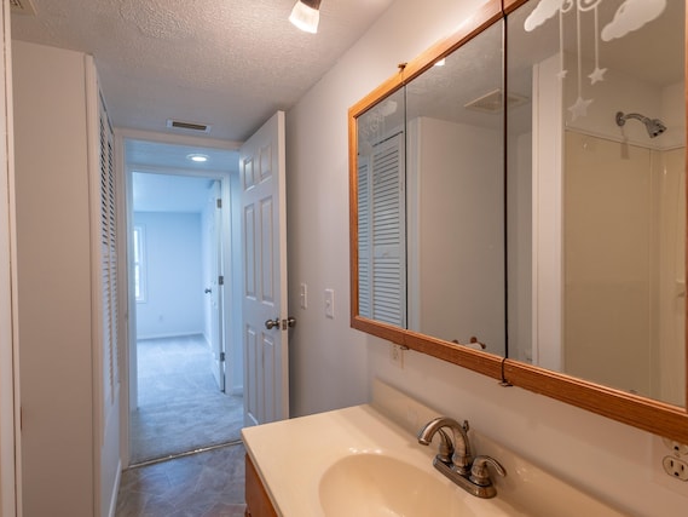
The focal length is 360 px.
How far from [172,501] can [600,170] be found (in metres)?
2.45

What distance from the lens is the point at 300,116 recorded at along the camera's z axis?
1912 mm

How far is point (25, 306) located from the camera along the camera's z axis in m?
1.36

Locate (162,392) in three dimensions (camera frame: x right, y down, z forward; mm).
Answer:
(-1849, 1365, 3567)

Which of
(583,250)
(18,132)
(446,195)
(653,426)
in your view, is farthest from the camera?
(18,132)

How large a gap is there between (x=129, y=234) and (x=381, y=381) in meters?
2.45

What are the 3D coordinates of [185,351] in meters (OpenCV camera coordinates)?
(-2.34, 1.37, 5.18)

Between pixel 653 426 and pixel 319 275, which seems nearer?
pixel 653 426

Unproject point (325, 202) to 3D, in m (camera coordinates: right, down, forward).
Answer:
(-0.09, -0.26, 1.65)

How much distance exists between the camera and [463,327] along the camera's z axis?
944mm

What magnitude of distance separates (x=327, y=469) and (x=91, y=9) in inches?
63.2

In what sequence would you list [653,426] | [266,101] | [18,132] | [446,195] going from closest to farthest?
1. [653,426]
2. [446,195]
3. [18,132]
4. [266,101]

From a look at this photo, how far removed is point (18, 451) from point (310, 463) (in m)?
0.65

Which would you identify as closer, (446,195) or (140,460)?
(446,195)

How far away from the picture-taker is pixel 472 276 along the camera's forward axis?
3.12 feet

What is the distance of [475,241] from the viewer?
3.05 ft

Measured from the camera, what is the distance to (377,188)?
4.19 ft

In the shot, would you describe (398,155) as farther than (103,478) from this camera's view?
No

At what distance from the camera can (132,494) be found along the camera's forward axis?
78.8 inches

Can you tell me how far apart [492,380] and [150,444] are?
104 inches

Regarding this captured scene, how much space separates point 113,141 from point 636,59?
8.14ft

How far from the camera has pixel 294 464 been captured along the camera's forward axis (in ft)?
3.01

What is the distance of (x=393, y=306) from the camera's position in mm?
1202
